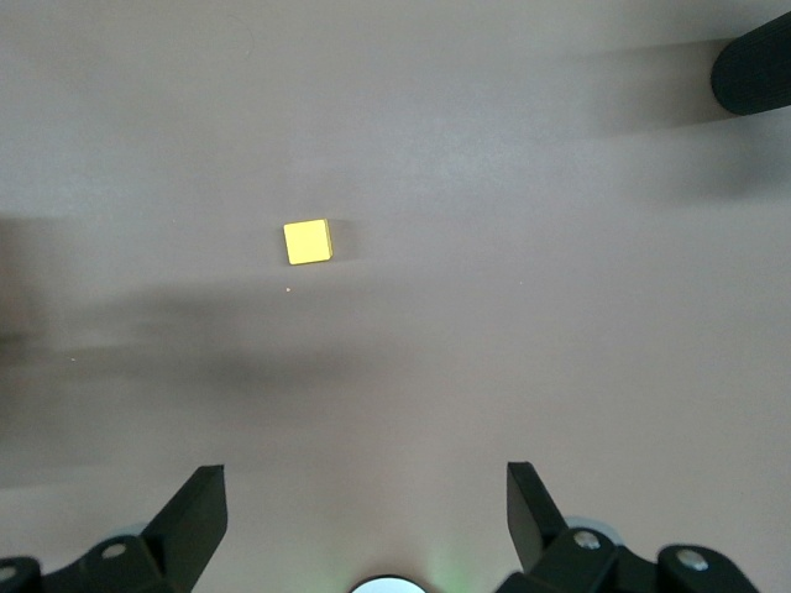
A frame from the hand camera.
what depth is the yellow block near (309, 243) at
Use cm.
Answer:
about 58.1 cm
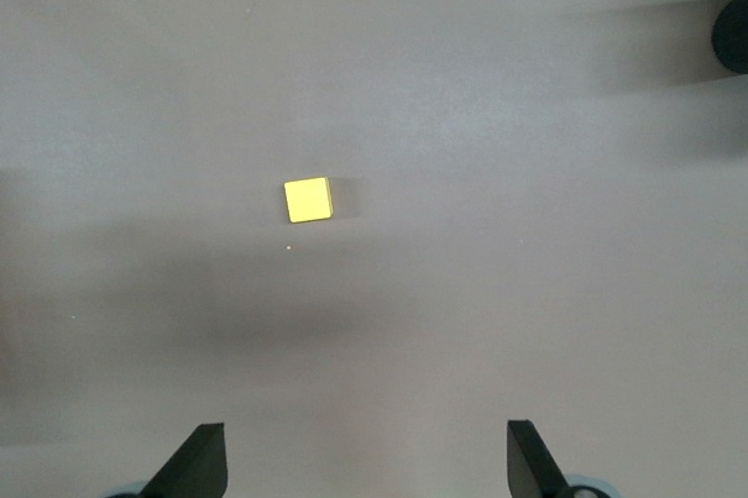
what depth is the yellow block near (309, 199) at
Use cm.
Answer:
about 58.0 cm
